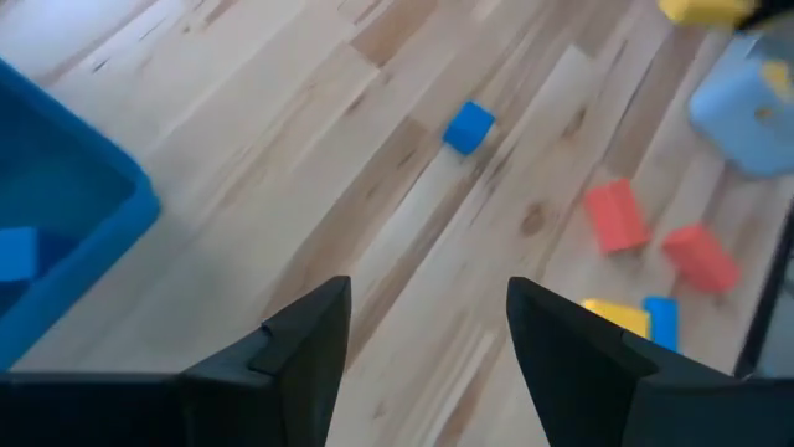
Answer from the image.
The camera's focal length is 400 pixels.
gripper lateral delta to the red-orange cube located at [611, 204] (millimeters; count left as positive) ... -183
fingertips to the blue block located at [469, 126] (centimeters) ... 26.4
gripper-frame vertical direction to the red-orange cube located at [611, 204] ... down
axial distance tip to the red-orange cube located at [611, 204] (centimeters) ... 25.6
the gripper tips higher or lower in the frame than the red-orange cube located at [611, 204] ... lower
